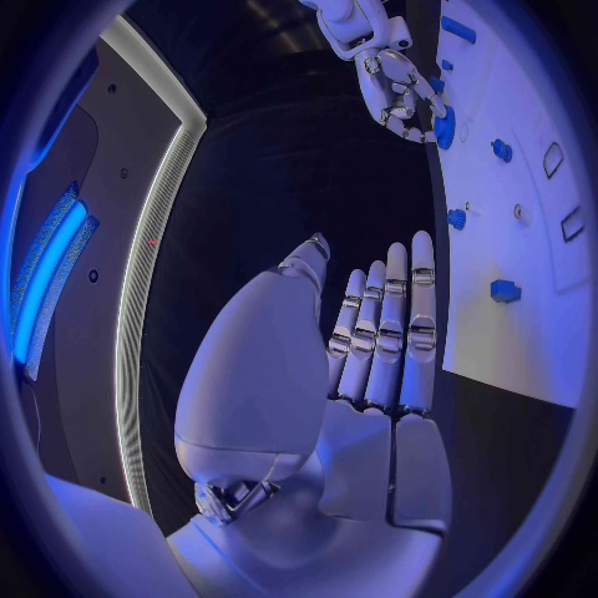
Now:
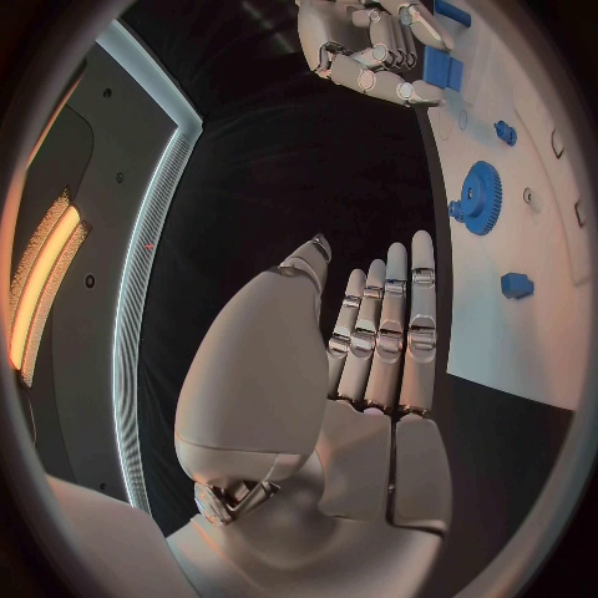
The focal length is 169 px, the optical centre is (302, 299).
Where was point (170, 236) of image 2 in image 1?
[173, 232]
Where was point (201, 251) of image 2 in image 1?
[204, 248]
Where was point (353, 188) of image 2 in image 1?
[355, 190]
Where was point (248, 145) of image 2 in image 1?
[252, 144]
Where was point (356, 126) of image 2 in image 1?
[360, 128]
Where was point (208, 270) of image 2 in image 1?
[211, 267]
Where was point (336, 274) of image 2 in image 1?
[335, 274]
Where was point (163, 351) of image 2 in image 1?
[165, 347]
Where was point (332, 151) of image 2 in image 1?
[335, 152]
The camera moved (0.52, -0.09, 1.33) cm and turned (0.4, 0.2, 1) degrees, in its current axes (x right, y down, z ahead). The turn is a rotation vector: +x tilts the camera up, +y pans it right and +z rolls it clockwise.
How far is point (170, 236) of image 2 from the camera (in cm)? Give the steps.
Same point in image 1: (173, 232)
Lens distortion: too large to triangulate
Depth by eye: about 91.1 cm
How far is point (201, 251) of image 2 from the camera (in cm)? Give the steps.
Same point in image 1: (204, 248)
Lens distortion: too large to triangulate
Depth by eye: about 77.8 cm
